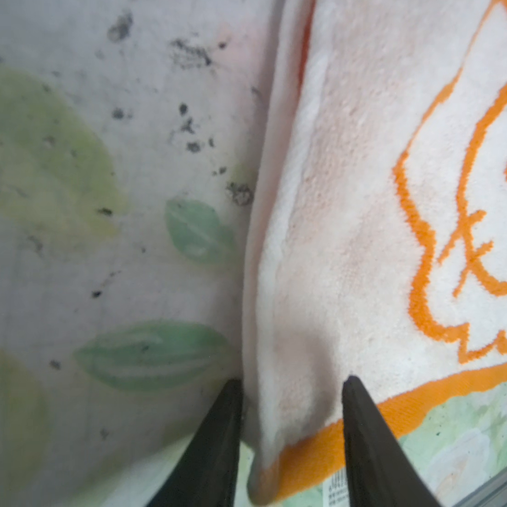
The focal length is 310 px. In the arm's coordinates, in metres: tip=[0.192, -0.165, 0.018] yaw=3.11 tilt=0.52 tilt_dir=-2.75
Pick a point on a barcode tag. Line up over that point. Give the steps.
Barcode tag: at (337, 485)
Spot straight below the gripper: (291, 400)
Gap right in the image ~ 0.028 m
Gap up in the image ~ -0.064 m
Image right, in the arm's axes = (cos(yaw), sin(yaw)) = (cos(3.11), sin(3.11)) = (-1.000, 0.032)
Image up, in the arm's axes = (-sin(yaw), cos(yaw)) = (-0.032, -1.000)
Move = gap right * image right + gap up * image up = 0.028 * (-1.000, 0.032) + (-0.064) * (-0.032, -1.000) = (-0.026, 0.065) m
New position = tip + move = (0.192, -0.165) + (-0.026, 0.065) = (0.166, -0.100) m
Length of the move = sqrt((-0.026)**2 + 0.065**2) = 0.070 m
Lined up to begin with (within 0.02 m)? 0.070 >= 0.02, so no
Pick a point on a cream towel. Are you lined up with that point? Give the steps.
Cream towel: at (495, 85)
Spot straight below the gripper: (291, 400)
Gap right in the image ~ 0.069 m
Gap up in the image ~ 0.086 m
Image right, in the arm's axes = (cos(yaw), sin(yaw)) = (cos(3.11), sin(3.11)) = (-1.000, 0.032)
Image up, in the arm's axes = (-sin(yaw), cos(yaw)) = (-0.032, -1.000)
Move = gap right * image right + gap up * image up = 0.069 * (-1.000, 0.032) + 0.086 * (-0.032, -1.000) = (-0.072, -0.084) m
New position = tip + move = (0.192, -0.165) + (-0.072, -0.084) = (0.120, -0.249) m
Length of the move = sqrt((-0.072)**2 + (-0.084)**2) = 0.111 m
Lined up (within 0.02 m)? 0.111 >= 0.02, so no
